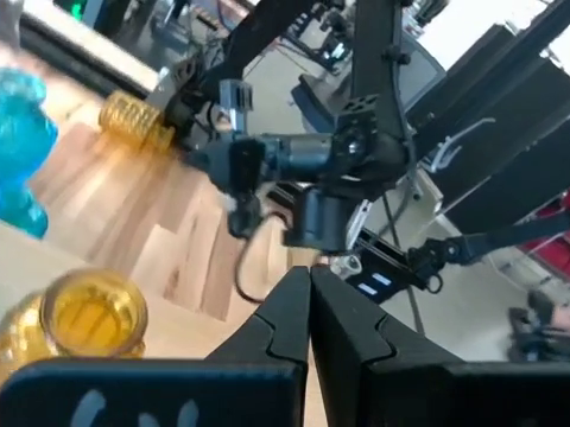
Guess how far the spot at pixel (x=508, y=140) is from the lens. Roughly is fine. 141 inches.
Depth comparison between the spot at pixel (x=447, y=29) and the spot at pixel (x=359, y=33): which is farther? The spot at pixel (x=447, y=29).
Camera-wise, the spot at pixel (x=453, y=295) or the spot at pixel (x=253, y=53), which is closer? The spot at pixel (x=253, y=53).
Which would the camera see as farther away: the spot at pixel (x=62, y=121) or the spot at pixel (x=295, y=301)? The spot at pixel (x=62, y=121).
How far apart, point to point, are the spot at pixel (x=253, y=53) and the spot at pixel (x=447, y=29)? Roughly is fine. 168 inches.
